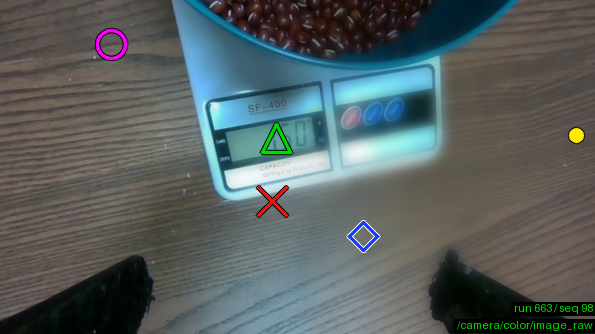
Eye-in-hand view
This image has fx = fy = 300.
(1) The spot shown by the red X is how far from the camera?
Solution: 20.6 cm.
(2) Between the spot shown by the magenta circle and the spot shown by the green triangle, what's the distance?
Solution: 11.4 cm.
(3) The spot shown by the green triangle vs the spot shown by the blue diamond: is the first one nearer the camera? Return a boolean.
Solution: True
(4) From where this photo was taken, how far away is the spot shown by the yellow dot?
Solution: 24.0 cm.
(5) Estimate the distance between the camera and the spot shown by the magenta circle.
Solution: 17.8 cm.
